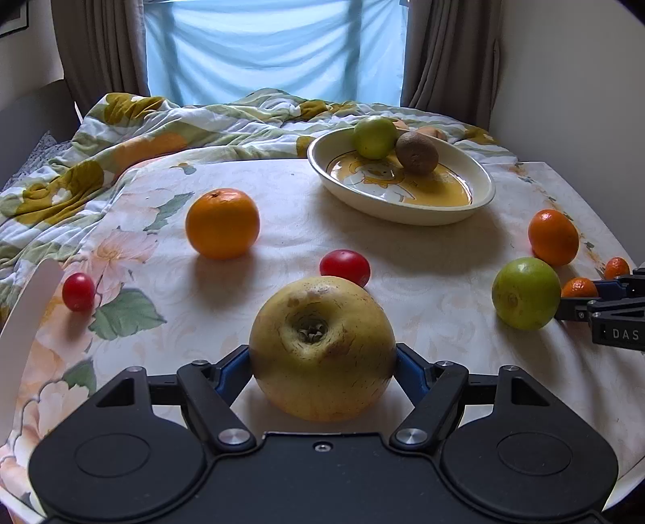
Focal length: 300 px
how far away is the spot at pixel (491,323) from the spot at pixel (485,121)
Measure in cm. 144.2
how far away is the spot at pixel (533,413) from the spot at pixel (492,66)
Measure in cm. 154.1
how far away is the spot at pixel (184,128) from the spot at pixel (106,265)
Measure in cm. 70.8
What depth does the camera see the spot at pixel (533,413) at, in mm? 60
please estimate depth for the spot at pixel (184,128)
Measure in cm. 73.4
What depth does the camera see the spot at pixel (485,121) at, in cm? 116.5
